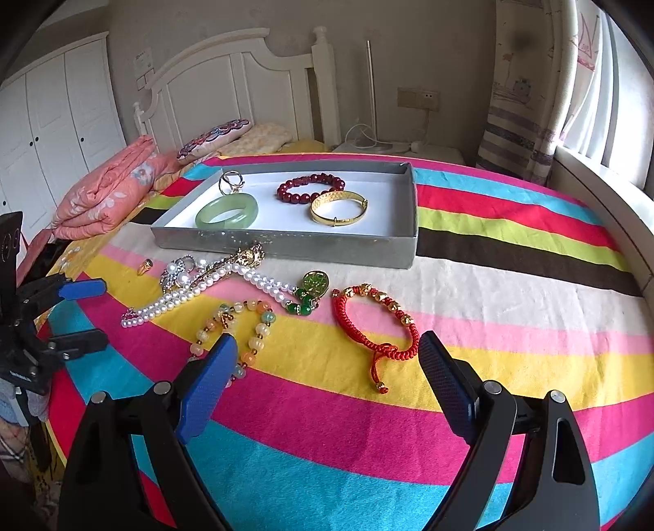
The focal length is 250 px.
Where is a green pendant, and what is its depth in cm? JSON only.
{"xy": [316, 281], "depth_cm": 19.0}
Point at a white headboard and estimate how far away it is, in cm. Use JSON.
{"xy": [228, 76], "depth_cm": 91.5}
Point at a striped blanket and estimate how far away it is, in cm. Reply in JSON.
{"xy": [518, 279], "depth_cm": 17.5}
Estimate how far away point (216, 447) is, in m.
0.108
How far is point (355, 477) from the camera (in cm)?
9.5
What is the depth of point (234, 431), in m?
0.116
